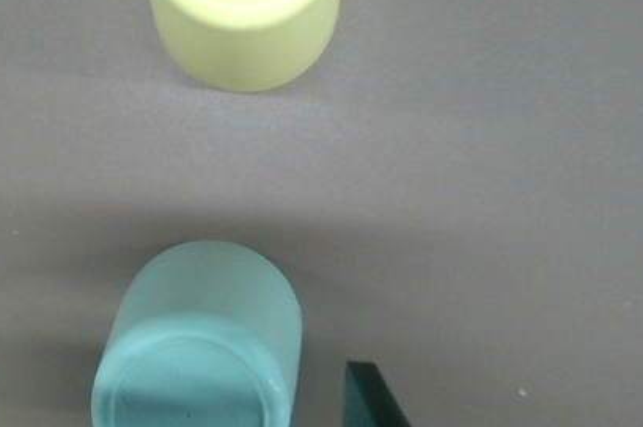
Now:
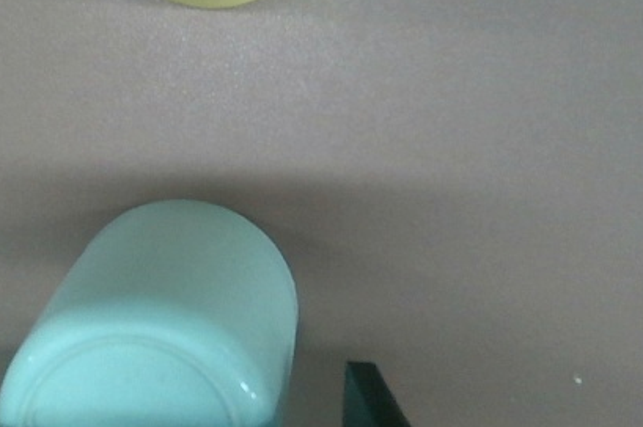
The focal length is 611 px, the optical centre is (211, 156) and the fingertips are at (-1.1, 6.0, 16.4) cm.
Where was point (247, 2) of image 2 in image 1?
[269, 88]
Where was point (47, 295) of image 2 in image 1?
[113, 310]
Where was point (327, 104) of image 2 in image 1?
[329, 169]
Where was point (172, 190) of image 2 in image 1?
[206, 233]
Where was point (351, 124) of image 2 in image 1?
[347, 185]
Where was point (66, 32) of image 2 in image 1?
[127, 105]
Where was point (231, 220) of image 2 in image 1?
[254, 258]
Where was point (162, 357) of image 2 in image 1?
[214, 355]
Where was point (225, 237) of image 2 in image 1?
[251, 271]
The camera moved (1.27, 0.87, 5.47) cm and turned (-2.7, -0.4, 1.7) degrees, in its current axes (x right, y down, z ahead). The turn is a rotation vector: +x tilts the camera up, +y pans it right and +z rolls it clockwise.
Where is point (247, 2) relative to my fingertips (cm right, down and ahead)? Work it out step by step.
Match in image 1: (269, 88)
Lens distortion: small
Corrected for the turn = (269, 88) rotated by (2.7, 0.4, -1.7) degrees = (271, 57)
Parallax in y = 57 - 2 = 55 px
Pixels from centre = 57 - 156 = -99 px
Depth = (focal length * move down - pixels from centre * move ahead) / parallax = (611 * 0.87 - (-99) * 5.47) / 55 = (531.57 - (-541.53)) / 55 = 1073.1 / 55 = 19.5 cm
Right of the camera = (x - centre x) * depth / focal length = (247 - 211) * 19.5 / 611 = 1.1 cm
Down from the camera = (y - centre y) * depth / focal length = (2 - 156) * 19.5 / 611 = -4.9 cm
Offset = (right, down, depth) - fingertips = (1.1, -4.9, 19.5) - (-1.1, 6.0, 16.4) = (2.2, -10.9, 3.1) cm
Would closing now pinch that exact spot? no
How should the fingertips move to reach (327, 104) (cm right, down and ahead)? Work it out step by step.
Match in image 1: (329, 169)
Lens distortion: small
Corrected for the turn = (329, 169) rotated by (2.7, 0.4, -1.7) degrees = (333, 137)
Parallax in y = 137 - 104 = 33 px
Pixels from centre = 137 - 156 = -19 px
Depth = (focal length * move down - pixels from centre * move ahead) / parallax = (611 * 0.87 - (-19) * 5.47) / 33 = (531.57 - (-103.93)) / 33 = 635.5 / 33 = 19.3 cm
Right of the camera = (x - centre x) * depth / focal length = (327 - 211) * 19.3 / 611 = 3.7 cm
Down from the camera = (y - centre y) * depth / focal length = (104 - 156) * 19.3 / 611 = -1.6 cm
Offset = (right, down, depth) - fingertips = (3.7, -1.6, 19.3) - (-1.1, 6.0, 16.4) = (4.8, -7.6, 2.9) cm
Would closing now pinch that exact spot? no
